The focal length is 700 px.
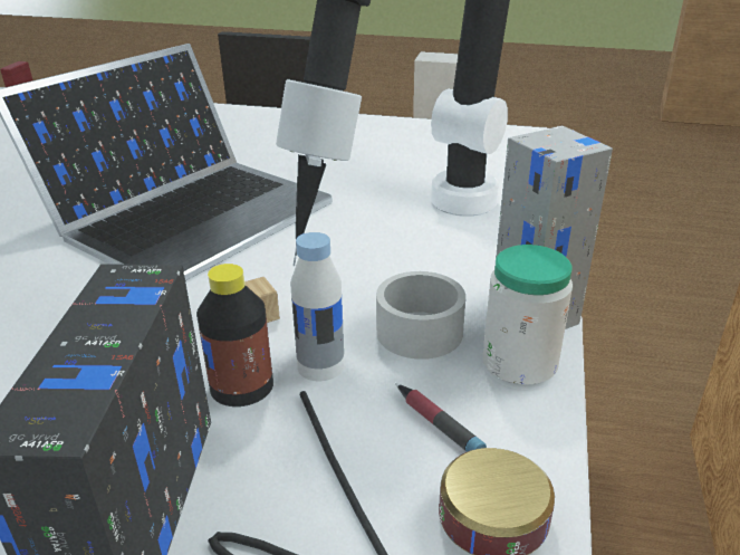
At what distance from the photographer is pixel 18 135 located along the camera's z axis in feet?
2.88

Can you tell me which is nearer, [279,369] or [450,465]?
[450,465]

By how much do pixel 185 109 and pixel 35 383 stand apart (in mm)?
702

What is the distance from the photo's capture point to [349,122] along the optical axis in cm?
65.2

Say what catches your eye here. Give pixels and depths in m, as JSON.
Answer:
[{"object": "bottle", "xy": [234, 338], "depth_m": 0.603}, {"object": "jar", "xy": [527, 314], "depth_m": 0.614}]

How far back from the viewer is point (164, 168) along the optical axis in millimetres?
1017

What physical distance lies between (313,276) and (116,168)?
0.48m

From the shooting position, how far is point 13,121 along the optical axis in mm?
874

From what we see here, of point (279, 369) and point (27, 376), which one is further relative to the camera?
point (279, 369)

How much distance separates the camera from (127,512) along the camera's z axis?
0.43 meters

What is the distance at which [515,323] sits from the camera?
623 mm

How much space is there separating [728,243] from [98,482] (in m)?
2.37

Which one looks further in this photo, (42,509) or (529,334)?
(529,334)

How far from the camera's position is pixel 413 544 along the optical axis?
1.677 feet

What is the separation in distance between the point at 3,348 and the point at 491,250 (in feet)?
1.84

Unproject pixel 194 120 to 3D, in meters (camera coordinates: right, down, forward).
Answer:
(-0.260, -0.234, 1.058)

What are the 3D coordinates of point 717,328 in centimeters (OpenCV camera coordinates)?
(96.3, 14.2, 190.8)

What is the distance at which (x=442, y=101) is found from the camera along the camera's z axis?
0.93 meters
